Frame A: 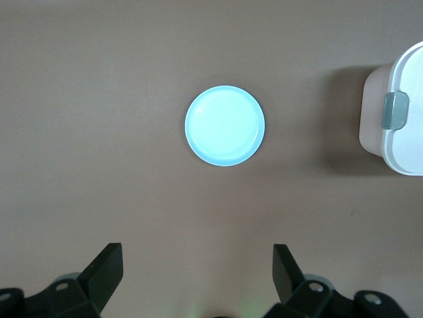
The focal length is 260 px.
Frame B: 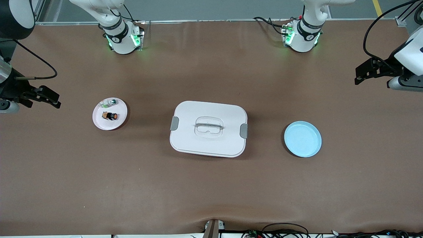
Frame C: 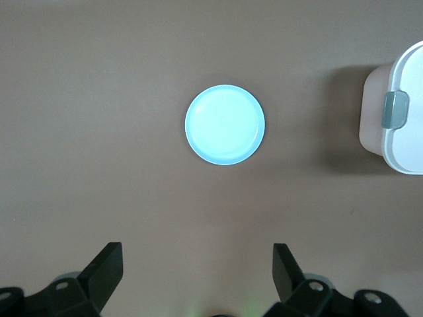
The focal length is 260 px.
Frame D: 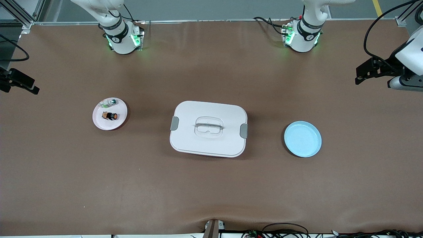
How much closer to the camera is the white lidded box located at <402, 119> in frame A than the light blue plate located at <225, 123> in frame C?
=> 6.3 in.
